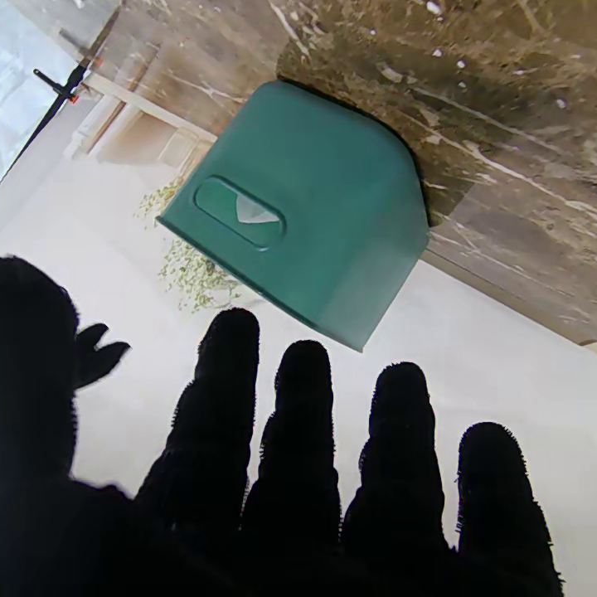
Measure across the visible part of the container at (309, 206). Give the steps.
Physical span ≈ 14.3 cm
Edge pixels: (254, 291), (371, 119)
Span in pixels = √((371 - 254)² + (291 - 119)²) = 208 px
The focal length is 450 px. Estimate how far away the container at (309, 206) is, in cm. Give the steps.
Depth = focal length × physical span / span in pixels = 450 × 14.3 / 208 = 30.9 cm
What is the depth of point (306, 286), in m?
0.31
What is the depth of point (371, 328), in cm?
46.7
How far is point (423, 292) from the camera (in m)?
0.64
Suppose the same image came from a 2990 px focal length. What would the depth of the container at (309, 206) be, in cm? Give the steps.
Depth = focal length × physical span / span in pixels = 2990 × 14.3 / 208 = 205.6 cm
